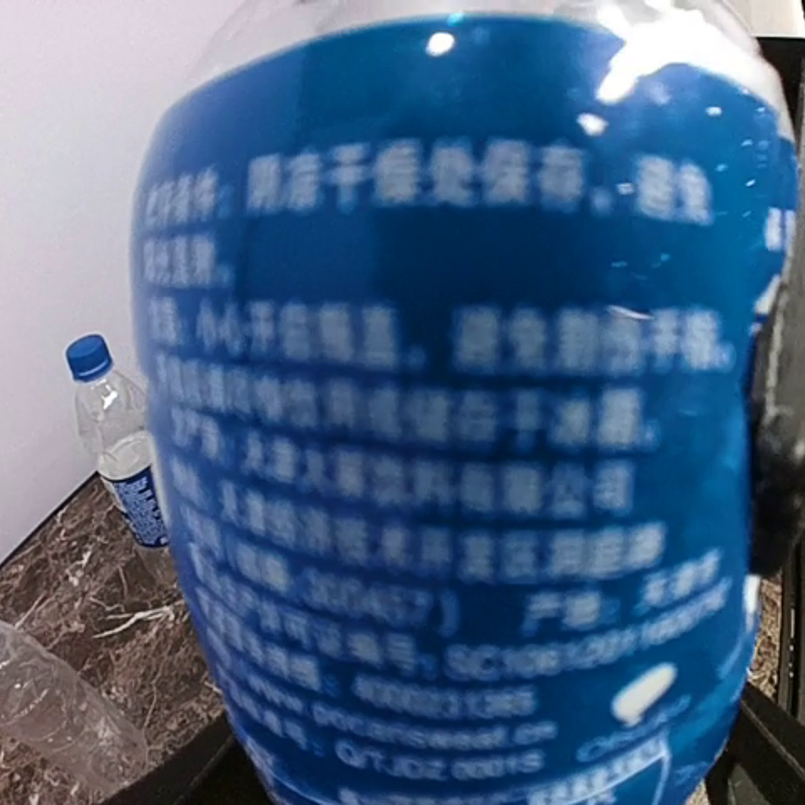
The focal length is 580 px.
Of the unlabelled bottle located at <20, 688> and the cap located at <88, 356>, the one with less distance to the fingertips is the unlabelled bottle.
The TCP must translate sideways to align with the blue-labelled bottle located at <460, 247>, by 4 mm to the left.
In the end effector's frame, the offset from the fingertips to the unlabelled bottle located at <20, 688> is 243 mm to the left, 130 mm down and 62 mm forward.
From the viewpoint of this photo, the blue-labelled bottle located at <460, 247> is 39 mm away.
